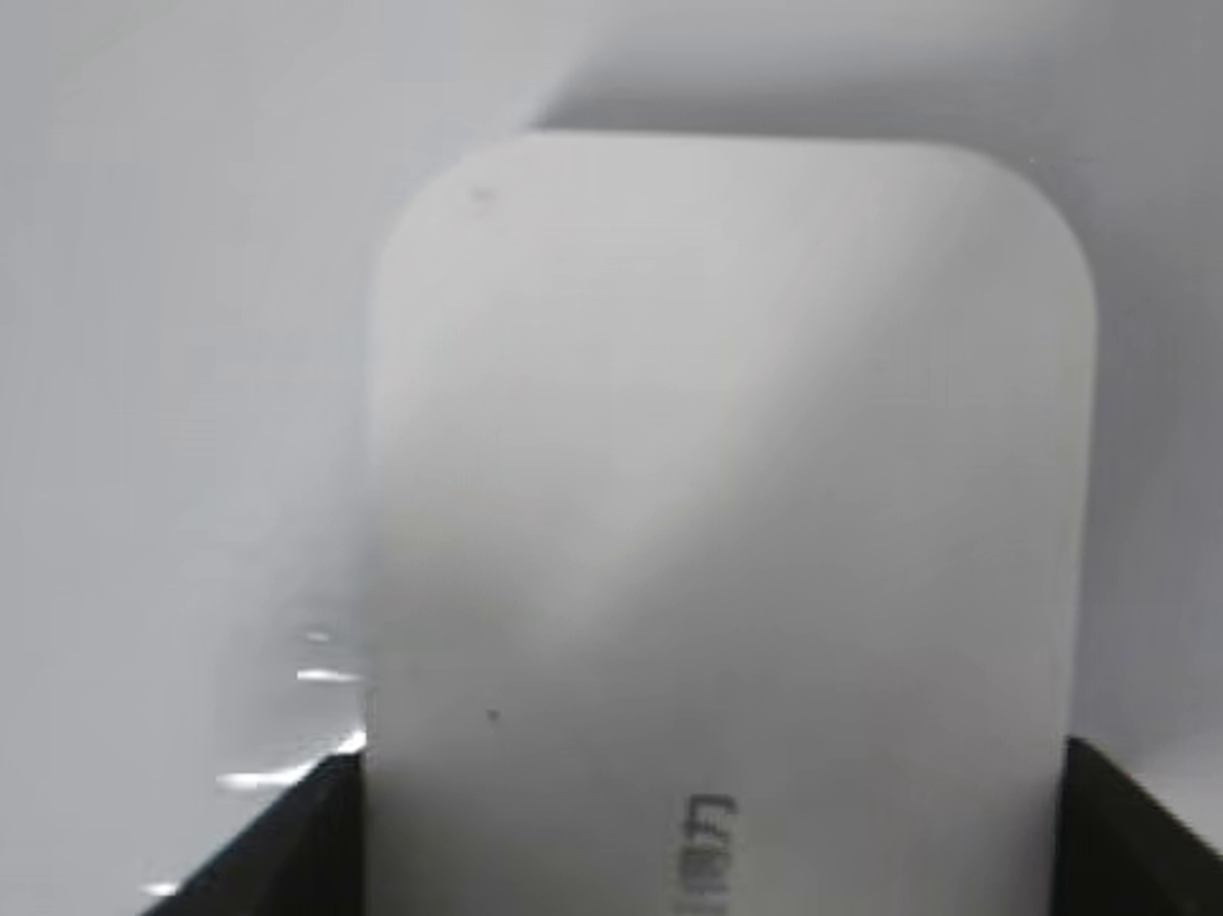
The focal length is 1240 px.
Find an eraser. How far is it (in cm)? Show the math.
Location: (731, 637)
Opposite edges: (364, 672), (1068, 689)
Apparent size = √((1068 - 364)² + (689 - 672)²) = 704 px
True size ≈ 6.0 cm
Depth = focal length × true size / apparent size = 1240 × 6.0 / 704 = 10.6 cm
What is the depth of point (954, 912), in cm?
10.7
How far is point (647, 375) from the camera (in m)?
0.103
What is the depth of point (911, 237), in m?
0.102
